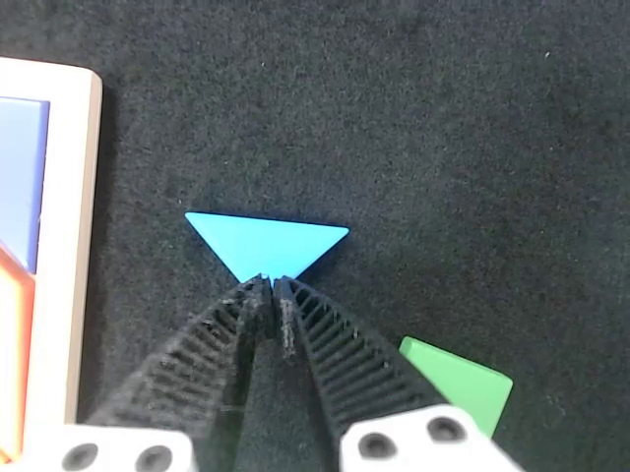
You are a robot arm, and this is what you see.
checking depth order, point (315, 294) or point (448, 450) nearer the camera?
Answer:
Point (448, 450).
